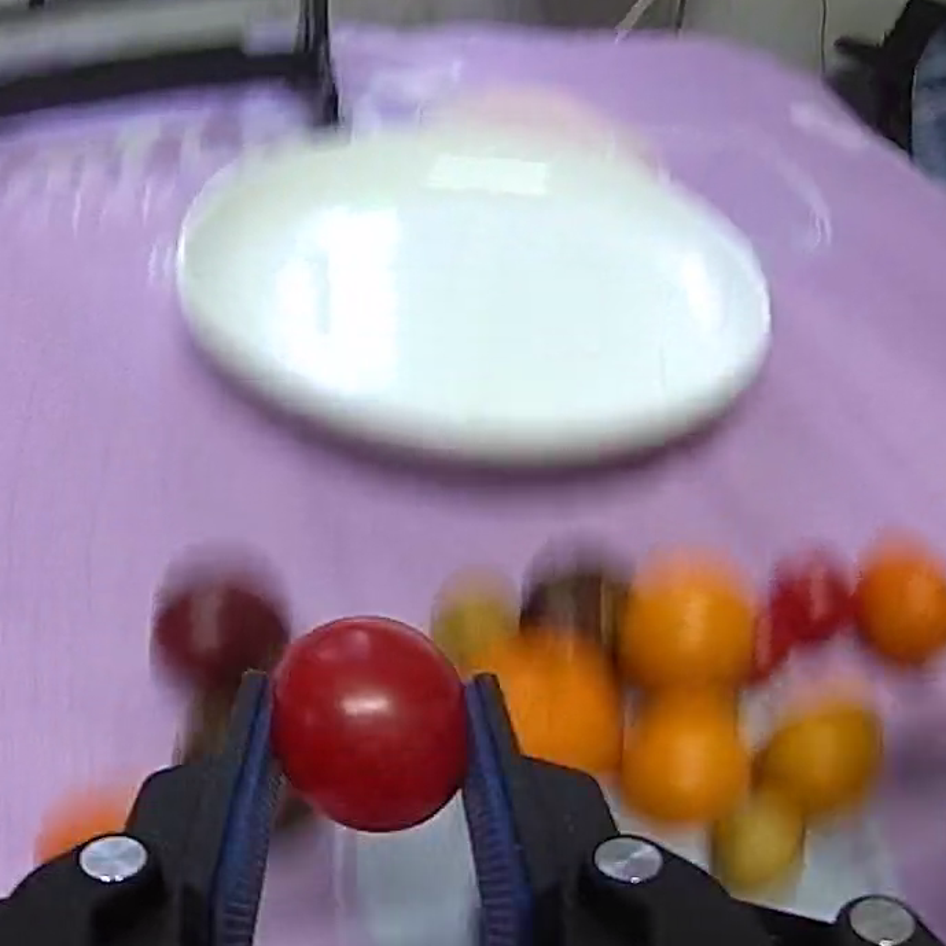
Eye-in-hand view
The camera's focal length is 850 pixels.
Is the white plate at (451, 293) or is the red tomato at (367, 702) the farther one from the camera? The white plate is farther.
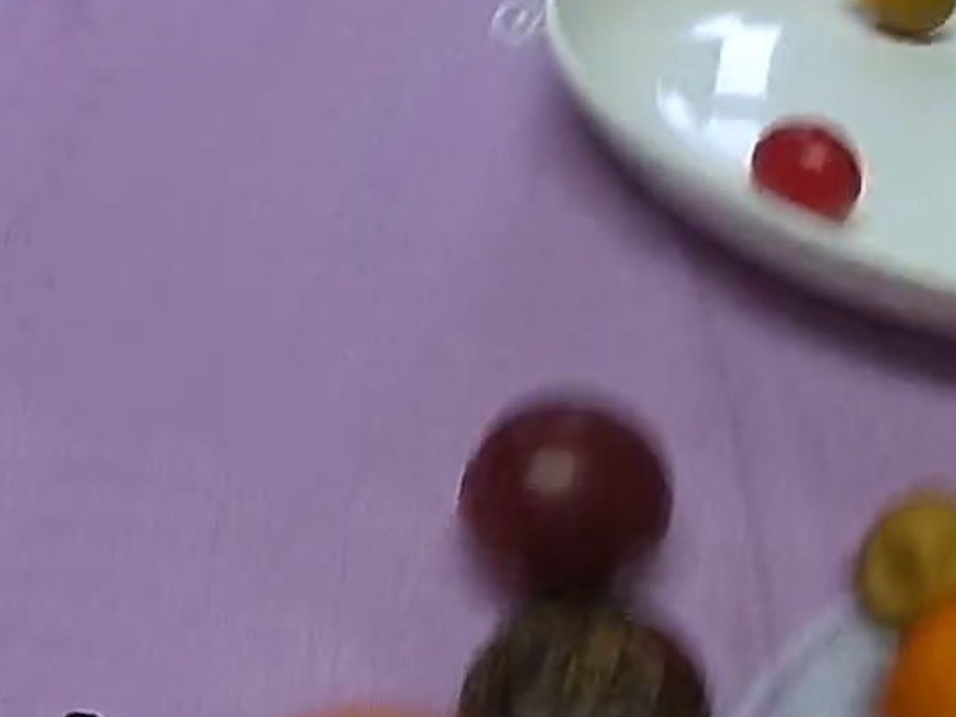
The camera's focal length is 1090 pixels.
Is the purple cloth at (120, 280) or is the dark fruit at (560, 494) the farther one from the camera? The purple cloth is farther.
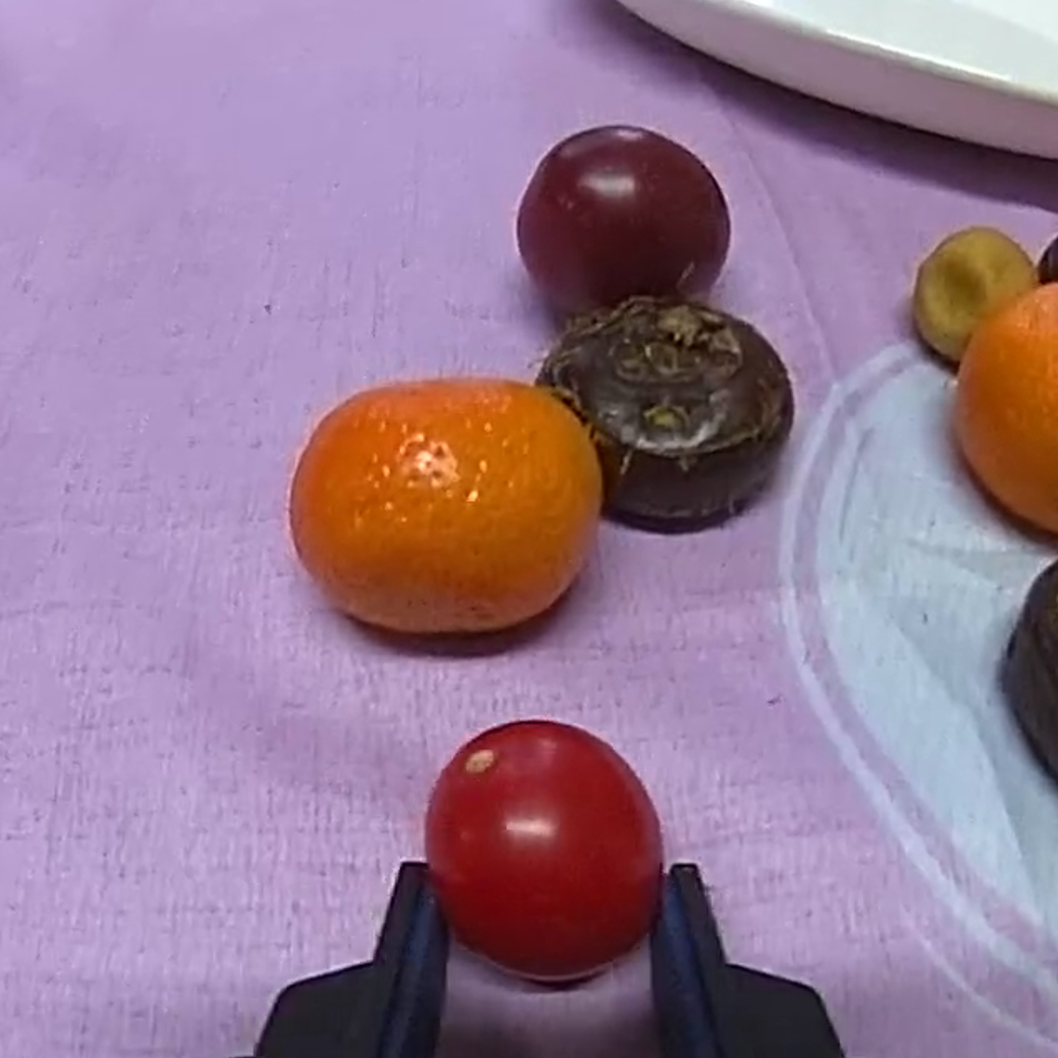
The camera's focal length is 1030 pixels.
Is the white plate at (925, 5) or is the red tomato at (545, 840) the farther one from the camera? The white plate is farther.
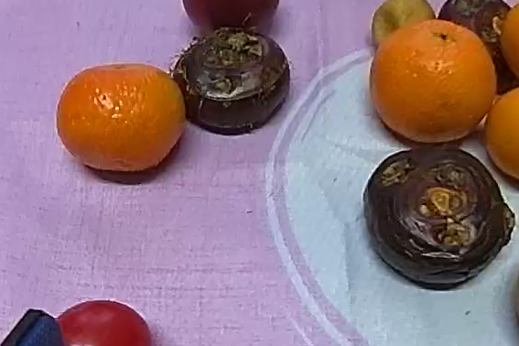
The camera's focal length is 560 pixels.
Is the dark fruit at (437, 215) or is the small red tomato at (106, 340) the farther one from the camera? The dark fruit is farther.
